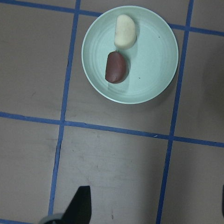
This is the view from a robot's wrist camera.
Question: In the approach direction, what's the distance between the fingertips and the brown bun at pixel [116, 66]?
Answer: ~28 cm

Question: In the wrist image, what vertical offset does the brown bun at pixel [116, 66] have from the end effector's pointing axis?
Answer: Up: 12 cm

Question: The brown bun at pixel [116, 66] is to the right of the end effector, true? Write 1 for yes and 0 for no.
Answer: 0

